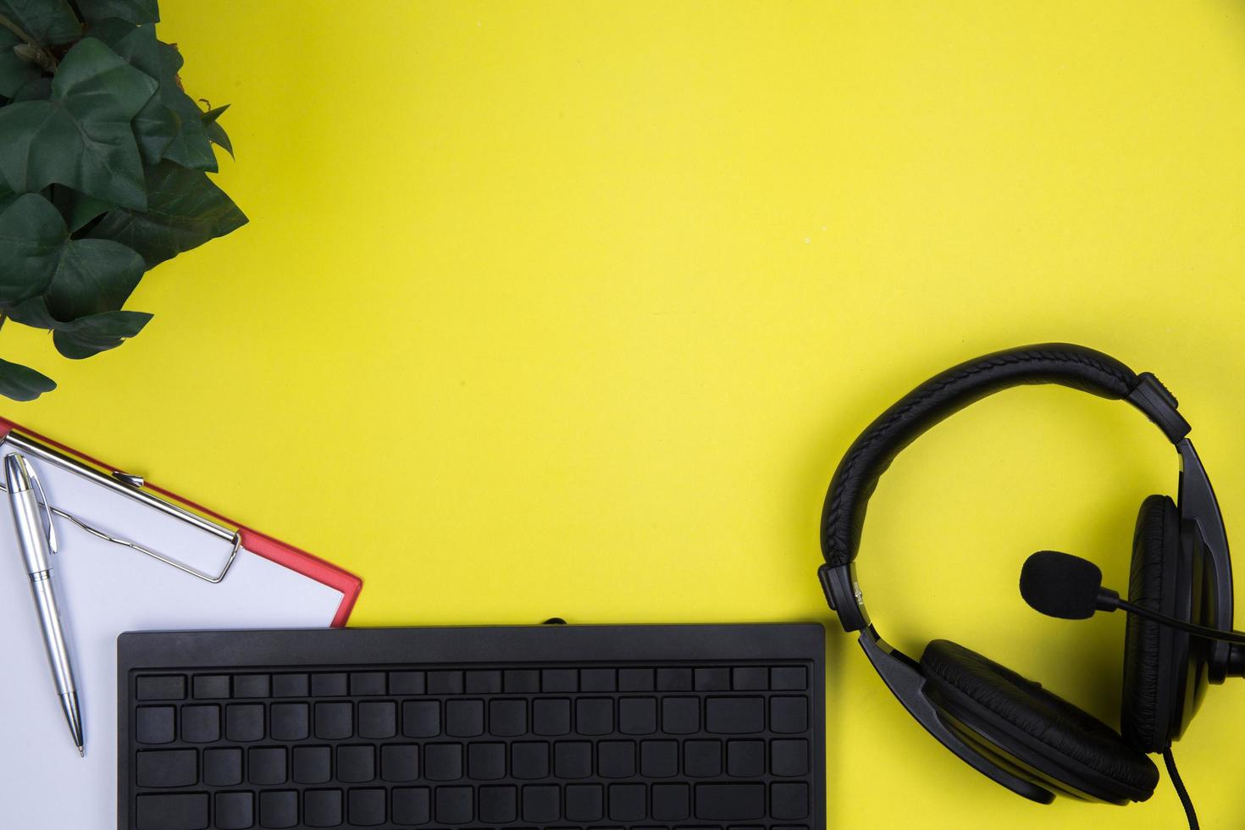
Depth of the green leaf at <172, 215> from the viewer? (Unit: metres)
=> I'd say 0.407 metres.
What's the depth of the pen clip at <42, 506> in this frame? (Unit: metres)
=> It's 0.483 metres away.
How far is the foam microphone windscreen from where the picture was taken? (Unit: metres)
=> The camera is 0.364 metres from the foam microphone windscreen.
